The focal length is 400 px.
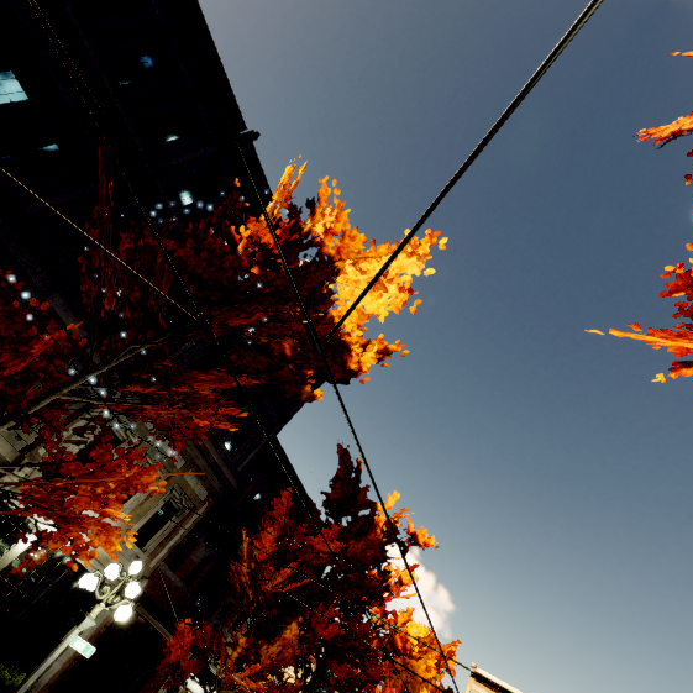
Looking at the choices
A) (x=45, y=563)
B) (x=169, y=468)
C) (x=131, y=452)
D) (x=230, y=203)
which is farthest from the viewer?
(x=169, y=468)

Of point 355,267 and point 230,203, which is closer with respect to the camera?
point 355,267

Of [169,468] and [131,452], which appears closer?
[131,452]

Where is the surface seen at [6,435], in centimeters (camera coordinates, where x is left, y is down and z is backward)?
(815, 211, -976)

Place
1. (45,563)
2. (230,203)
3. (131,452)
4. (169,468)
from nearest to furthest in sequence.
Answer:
(131,452)
(230,203)
(45,563)
(169,468)

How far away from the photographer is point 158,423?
7107mm

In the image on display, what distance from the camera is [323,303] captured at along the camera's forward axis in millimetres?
7977

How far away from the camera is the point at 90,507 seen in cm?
676

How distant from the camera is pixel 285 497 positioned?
1252cm

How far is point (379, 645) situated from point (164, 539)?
30.3ft

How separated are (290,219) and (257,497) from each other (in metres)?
12.3

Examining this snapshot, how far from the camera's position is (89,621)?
7.52 meters

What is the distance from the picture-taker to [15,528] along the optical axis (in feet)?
32.2

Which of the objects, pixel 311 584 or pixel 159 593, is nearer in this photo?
pixel 311 584

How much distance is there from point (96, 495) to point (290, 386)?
4275mm

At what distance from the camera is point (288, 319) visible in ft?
24.3

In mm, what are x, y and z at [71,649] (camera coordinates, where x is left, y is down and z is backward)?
(7315, 8014, -10946)

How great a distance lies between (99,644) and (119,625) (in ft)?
1.92

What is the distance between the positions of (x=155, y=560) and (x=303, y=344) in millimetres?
9265

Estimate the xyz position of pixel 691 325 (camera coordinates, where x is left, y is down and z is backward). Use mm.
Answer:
(-5051, -319, -5668)

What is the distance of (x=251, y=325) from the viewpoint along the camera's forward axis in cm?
850

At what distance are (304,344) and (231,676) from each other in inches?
326

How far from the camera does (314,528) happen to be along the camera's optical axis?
13.9 m
